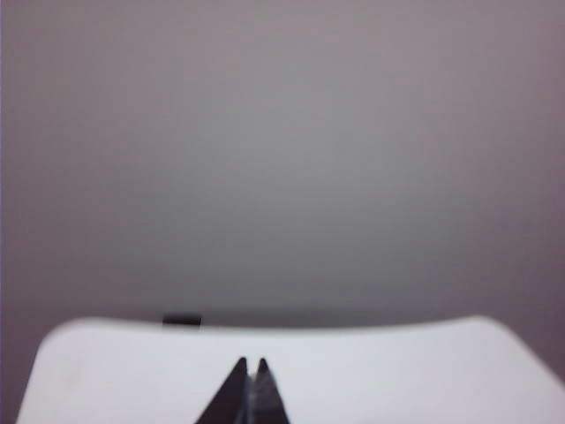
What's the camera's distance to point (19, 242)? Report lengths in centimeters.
78.1 centimeters.
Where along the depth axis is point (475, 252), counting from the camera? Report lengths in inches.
41.4 inches.
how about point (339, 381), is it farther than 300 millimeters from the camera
Yes.
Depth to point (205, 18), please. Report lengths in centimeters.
66.6 centimeters.
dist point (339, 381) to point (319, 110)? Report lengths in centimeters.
49.8 centimeters.
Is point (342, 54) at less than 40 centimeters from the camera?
No.
